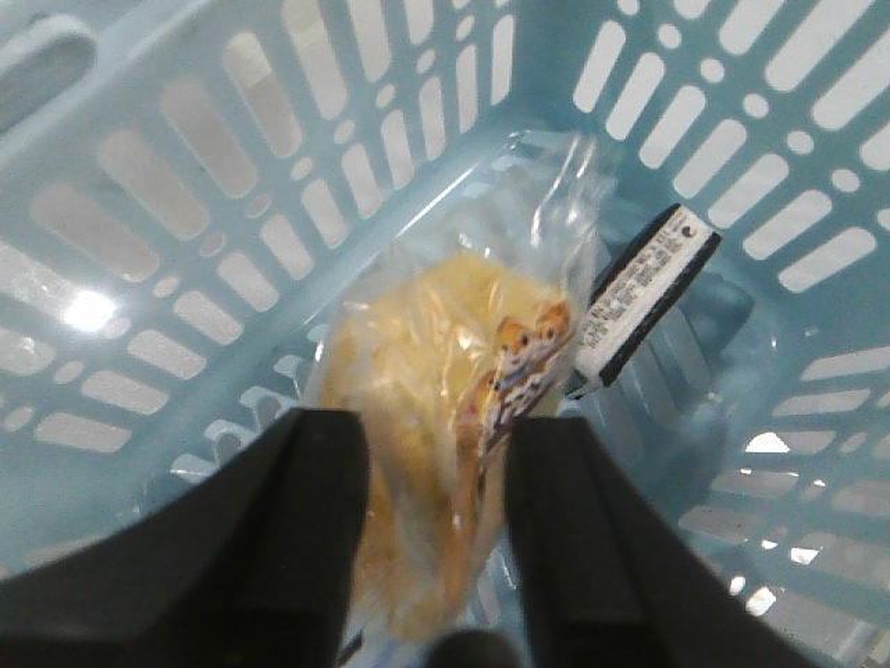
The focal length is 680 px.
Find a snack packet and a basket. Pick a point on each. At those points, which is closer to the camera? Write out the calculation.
Snack packet: at (449, 340), depth ≈ 15.3 cm
Basket: at (209, 159), depth ≈ 18.8 cm
Compare the depths: 15.3 < 18.8
Closer to the camera: snack packet
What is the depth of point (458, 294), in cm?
16.3
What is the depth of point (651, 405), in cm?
29.1
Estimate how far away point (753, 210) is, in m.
0.267
